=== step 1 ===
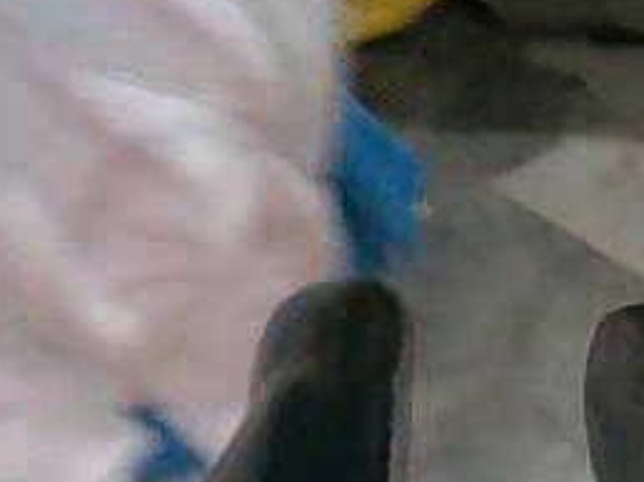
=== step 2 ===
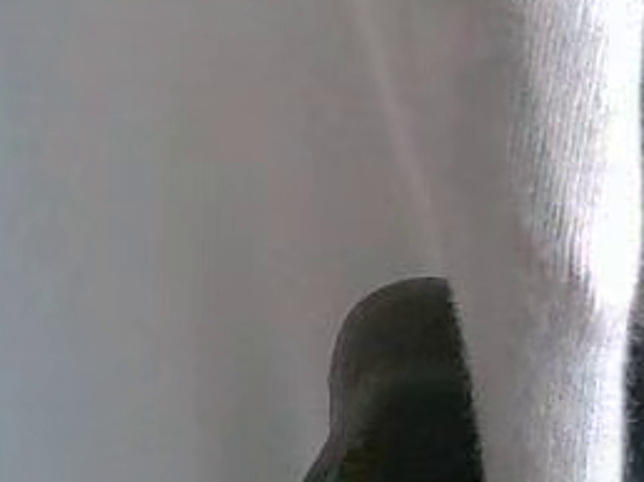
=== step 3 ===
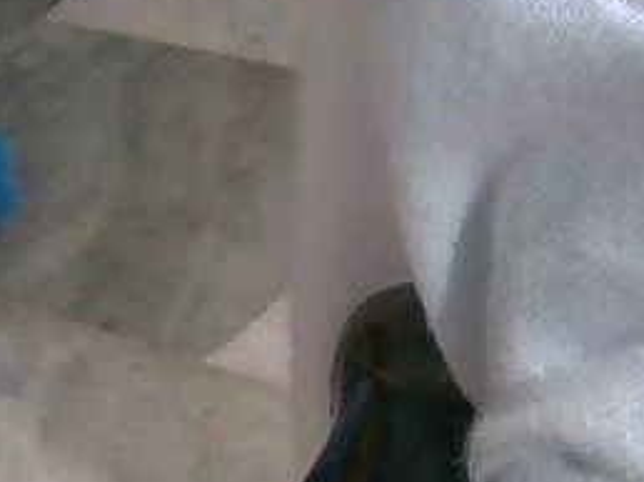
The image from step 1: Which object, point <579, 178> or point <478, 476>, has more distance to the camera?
Point <579, 178> is further.

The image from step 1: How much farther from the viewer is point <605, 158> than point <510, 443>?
By about 13.7 centimetres.

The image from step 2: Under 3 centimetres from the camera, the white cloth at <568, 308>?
No.

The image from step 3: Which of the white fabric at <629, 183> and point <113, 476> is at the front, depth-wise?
The nearer one is the white fabric at <629, 183>.

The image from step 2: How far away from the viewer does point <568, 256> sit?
Around 5.6 centimetres.

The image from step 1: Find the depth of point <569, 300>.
96.5 centimetres.

